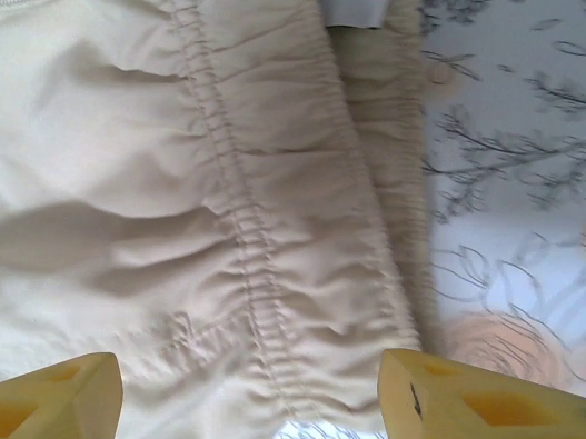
Determine the axial distance between the fingertips and the beige garment seen at (128, 176). Measure in centimeters.
7.9 cm in the pointing direction.
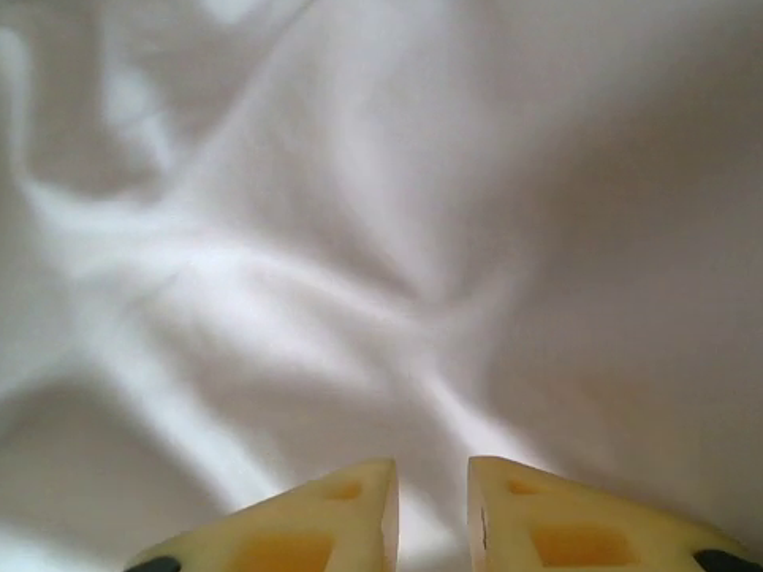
Determine the axial distance between the fingertips and the fabric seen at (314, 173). Measure in centimeters.
6.6 cm in the pointing direction.
